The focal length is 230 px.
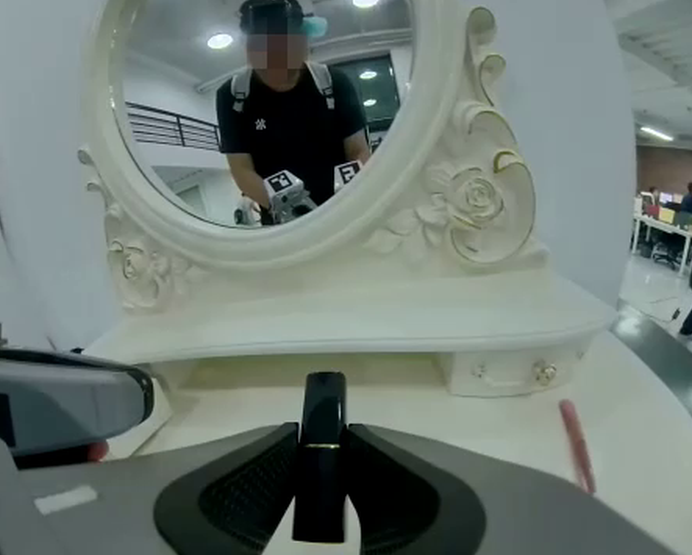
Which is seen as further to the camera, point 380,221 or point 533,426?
point 380,221

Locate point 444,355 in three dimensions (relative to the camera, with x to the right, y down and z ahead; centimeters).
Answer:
(10.8, 8.2, 23.8)

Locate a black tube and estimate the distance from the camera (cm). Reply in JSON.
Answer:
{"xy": [324, 465], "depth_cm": 8.7}

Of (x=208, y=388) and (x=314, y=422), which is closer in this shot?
(x=314, y=422)

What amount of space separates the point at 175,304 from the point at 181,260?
0.274 ft

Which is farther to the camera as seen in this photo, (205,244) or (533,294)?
(205,244)

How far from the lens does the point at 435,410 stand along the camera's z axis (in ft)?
0.69

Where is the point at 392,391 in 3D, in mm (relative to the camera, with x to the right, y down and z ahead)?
(55, 127, 245)

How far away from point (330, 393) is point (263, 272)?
231 millimetres

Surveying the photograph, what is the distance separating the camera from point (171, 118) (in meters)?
3.18

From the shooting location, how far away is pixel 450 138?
23.4 cm

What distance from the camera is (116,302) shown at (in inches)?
14.58

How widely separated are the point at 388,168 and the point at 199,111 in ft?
17.18

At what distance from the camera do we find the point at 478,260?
0.28m

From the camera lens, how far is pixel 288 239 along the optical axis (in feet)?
0.91

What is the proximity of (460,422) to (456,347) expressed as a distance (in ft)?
0.28

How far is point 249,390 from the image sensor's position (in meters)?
0.27

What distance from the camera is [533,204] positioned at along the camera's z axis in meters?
0.24
